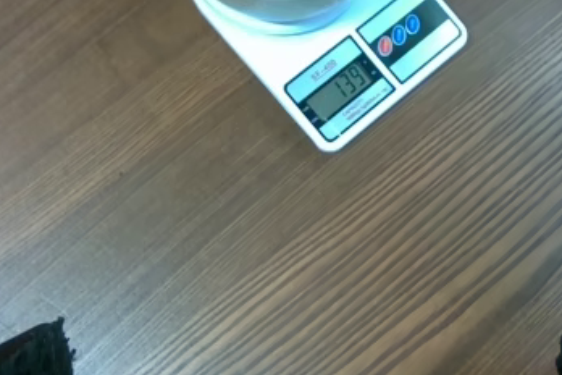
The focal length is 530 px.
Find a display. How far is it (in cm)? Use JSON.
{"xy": [351, 80], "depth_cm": 39.5}
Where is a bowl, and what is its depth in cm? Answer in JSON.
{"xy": [294, 7], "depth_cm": 33.5}
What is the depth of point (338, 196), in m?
0.397
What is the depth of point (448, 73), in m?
0.422
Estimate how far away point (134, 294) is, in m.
0.375
